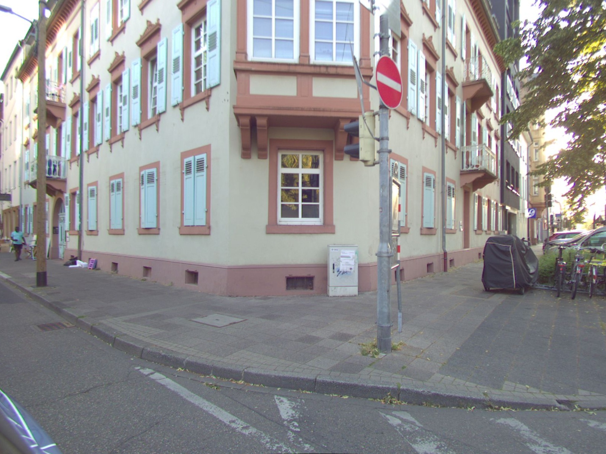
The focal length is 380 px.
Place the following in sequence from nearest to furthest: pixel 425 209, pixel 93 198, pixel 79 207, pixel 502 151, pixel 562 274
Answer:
1. pixel 562 274
2. pixel 425 209
3. pixel 93 198
4. pixel 79 207
5. pixel 502 151

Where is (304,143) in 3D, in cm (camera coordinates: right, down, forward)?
(4, -173, 807)

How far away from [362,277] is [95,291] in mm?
6394

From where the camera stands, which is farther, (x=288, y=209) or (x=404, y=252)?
(x=404, y=252)

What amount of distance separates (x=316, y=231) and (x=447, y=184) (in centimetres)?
700

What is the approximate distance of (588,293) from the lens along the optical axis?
824cm

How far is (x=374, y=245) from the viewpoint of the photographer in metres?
8.35

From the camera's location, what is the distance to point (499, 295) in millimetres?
7849

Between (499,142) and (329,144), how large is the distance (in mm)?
18535

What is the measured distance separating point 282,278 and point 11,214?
2985cm

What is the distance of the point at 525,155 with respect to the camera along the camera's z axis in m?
35.1

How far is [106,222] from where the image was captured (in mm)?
13606

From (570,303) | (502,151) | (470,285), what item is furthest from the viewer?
(502,151)

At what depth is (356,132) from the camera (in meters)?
4.63

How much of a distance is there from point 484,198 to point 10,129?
113 ft

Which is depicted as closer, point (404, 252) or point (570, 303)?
point (570, 303)

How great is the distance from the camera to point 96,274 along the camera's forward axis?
13.1 metres

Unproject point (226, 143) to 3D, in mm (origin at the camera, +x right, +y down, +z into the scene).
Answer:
(-1613, -1708, 8062)

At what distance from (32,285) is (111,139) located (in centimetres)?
517

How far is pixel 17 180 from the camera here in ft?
90.1

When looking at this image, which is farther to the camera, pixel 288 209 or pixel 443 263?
pixel 443 263

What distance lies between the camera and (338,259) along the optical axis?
24.9ft

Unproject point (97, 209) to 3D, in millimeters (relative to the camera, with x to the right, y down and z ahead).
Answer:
(-7677, -654, 14421)
